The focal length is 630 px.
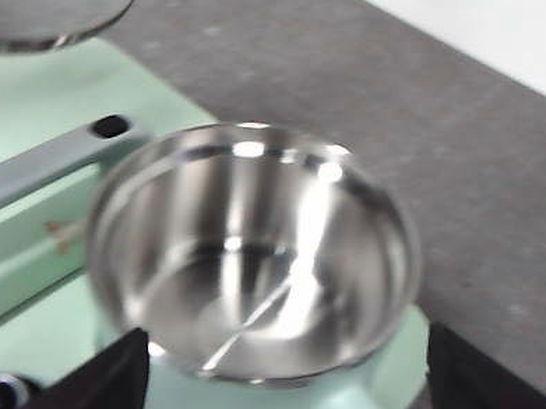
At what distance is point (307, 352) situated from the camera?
35.0cm

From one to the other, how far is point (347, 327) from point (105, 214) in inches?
5.57

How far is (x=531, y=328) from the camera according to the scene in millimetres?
457

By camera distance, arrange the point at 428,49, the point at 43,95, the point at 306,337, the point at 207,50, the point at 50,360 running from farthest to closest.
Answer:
1. the point at 428,49
2. the point at 207,50
3. the point at 43,95
4. the point at 306,337
5. the point at 50,360

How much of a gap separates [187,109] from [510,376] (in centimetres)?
36.7

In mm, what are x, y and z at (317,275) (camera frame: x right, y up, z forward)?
(26, -41, 361)

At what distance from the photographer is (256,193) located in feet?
1.193

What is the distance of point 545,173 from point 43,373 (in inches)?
18.23

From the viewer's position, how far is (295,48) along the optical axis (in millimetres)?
679

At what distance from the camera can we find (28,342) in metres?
0.340

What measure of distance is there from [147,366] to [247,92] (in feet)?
1.658

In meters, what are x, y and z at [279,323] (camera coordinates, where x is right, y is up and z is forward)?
(0.004, -0.068, 0.361)

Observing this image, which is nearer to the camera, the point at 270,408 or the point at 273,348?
the point at 270,408

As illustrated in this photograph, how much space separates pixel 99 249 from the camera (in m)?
0.297

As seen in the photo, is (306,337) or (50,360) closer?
(50,360)

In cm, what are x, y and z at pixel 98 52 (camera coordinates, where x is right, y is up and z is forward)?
(-13.0, 11.3, 47.1)

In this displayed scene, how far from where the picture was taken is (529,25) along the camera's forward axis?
65.3 cm

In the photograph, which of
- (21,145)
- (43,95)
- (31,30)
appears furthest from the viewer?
(43,95)

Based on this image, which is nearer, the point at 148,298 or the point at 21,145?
the point at 148,298

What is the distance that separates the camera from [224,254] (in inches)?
14.86

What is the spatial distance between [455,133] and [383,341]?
0.387 meters

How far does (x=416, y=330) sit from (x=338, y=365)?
0.131 meters

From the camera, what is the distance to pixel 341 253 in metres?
0.348
